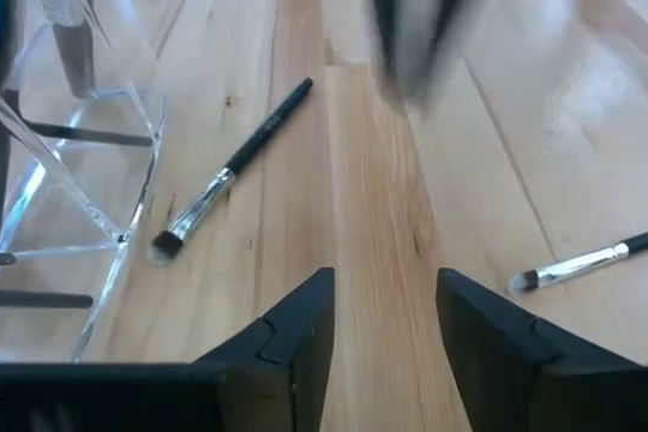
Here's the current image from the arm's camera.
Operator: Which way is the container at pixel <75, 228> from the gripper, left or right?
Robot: left
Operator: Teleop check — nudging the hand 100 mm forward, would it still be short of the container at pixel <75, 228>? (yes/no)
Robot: no
